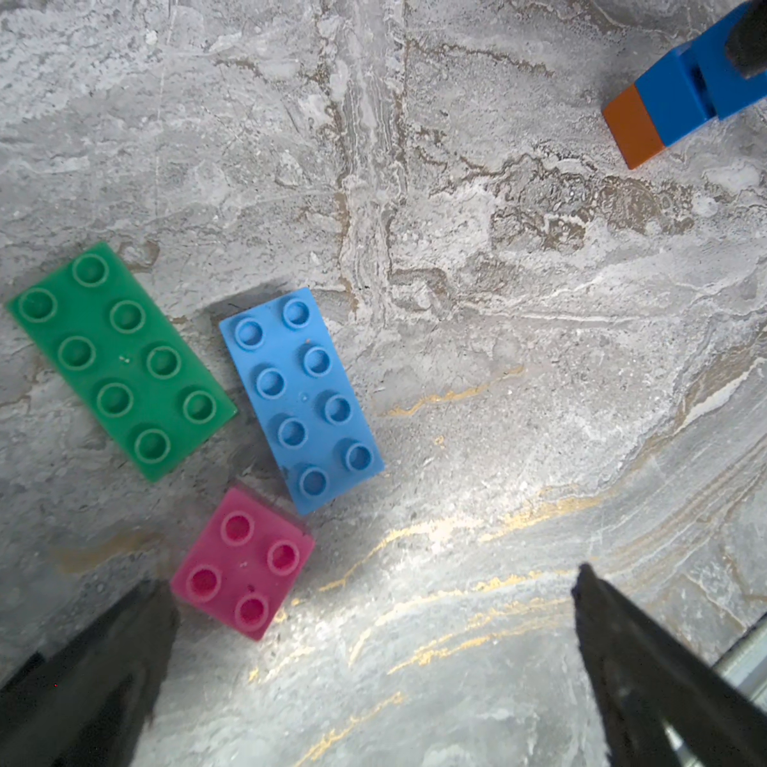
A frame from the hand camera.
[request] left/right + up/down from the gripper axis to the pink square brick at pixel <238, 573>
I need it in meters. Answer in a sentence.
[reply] The in-plane displacement from the gripper axis to the pink square brick at pixel <238, 573> amounts to 0.042 meters to the left and 0.023 meters down.
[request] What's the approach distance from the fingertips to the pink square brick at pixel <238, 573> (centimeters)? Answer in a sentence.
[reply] Along the tool axis, the pink square brick at pixel <238, 573> sits beyond the tool tip by 2.6 centimeters.
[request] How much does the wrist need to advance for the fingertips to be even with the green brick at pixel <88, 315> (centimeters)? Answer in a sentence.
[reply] Counting only the direction the gripper points, the green brick at pixel <88, 315> is ahead of the jaw tips by 5.5 centimeters.
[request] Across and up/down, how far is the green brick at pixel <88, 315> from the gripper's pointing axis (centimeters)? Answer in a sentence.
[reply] The alignment correction needed for the green brick at pixel <88, 315> in the tool frame is 8.3 centimeters to the left and 4.4 centimeters up.
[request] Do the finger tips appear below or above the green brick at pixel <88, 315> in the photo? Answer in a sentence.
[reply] The finger tips appear below the green brick at pixel <88, 315> in the photo.
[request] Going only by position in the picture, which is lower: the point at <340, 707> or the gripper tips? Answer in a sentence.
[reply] The point at <340, 707> is lower in the picture.
